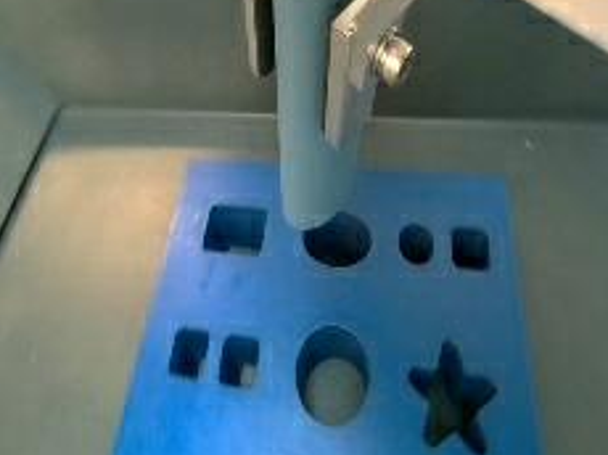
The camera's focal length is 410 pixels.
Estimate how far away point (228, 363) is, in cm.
26.4
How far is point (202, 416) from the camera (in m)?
0.238
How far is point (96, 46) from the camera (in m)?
0.389
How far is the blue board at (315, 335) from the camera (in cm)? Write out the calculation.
True size ≈ 22.9 cm
Opposite edges: (144, 335), (522, 335)
Size in the image = 522 - 144 = 378 px
Distance = focal length · true size / size in the image = 410 · 22.9 / 378 = 24.8 cm
